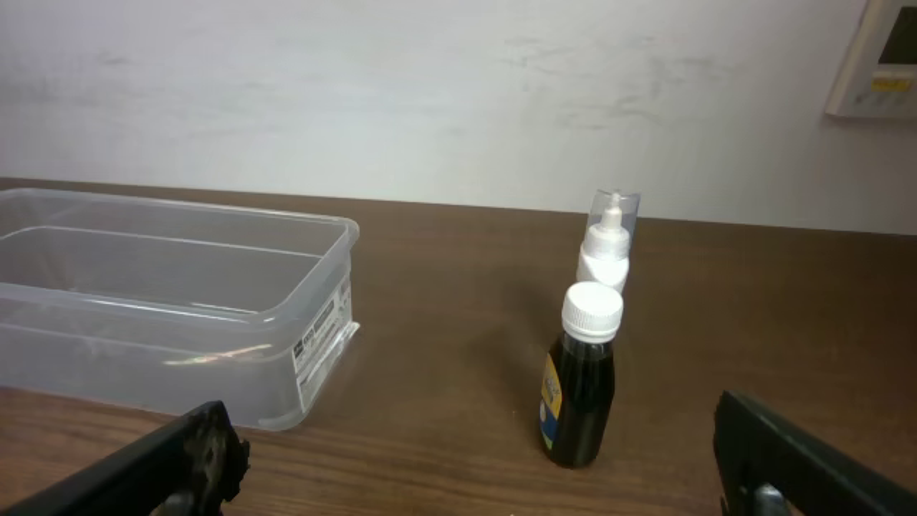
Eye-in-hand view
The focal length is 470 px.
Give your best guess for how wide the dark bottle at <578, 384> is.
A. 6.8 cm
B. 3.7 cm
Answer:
B
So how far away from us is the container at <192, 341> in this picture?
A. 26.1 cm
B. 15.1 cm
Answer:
A
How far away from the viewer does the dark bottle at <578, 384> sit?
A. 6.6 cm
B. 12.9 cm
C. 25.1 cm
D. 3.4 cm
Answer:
C
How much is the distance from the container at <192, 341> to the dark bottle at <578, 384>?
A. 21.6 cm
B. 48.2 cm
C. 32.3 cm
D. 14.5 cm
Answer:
A
